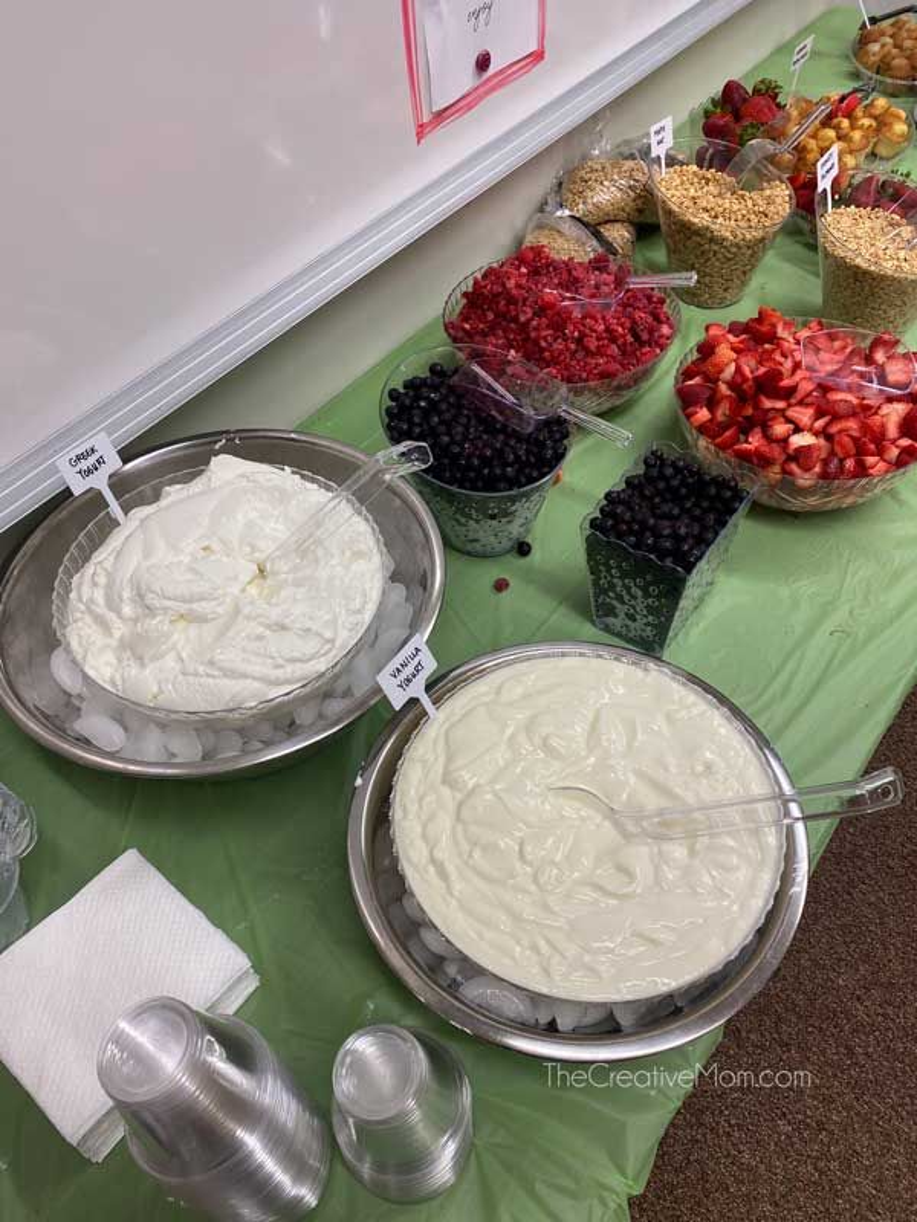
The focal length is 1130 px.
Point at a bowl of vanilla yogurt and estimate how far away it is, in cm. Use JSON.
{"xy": [564, 863], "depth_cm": 84.1}
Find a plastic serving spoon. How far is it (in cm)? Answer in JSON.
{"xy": [777, 802], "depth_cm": 85.7}
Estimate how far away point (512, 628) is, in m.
1.11
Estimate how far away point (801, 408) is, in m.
1.13
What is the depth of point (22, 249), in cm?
89.9
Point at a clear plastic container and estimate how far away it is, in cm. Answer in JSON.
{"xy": [178, 715], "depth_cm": 89.3}
